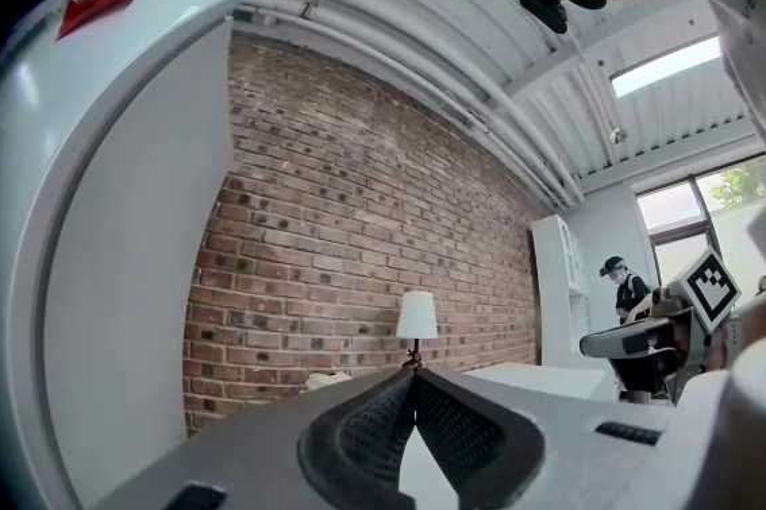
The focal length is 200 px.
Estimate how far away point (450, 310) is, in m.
1.023
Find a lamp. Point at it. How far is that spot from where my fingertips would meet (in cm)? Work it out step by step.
Where the fingertips would meet: at (423, 365), depth ≈ 11.0 cm
Lamp: at (416, 319), depth ≈ 71.4 cm
Ahead = object depth − fingertip depth = 71.4 − 11.0 = 60.4 cm
Right of the fingertips ≈ 1.9 cm
Down from the fingertips ≈ 11.6 cm
Total distance = √(ahead² + right² + down²) = √(60.4² + 1.9² + 11.6²) = 61.5 cm
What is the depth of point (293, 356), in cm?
60.0
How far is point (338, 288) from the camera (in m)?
0.731
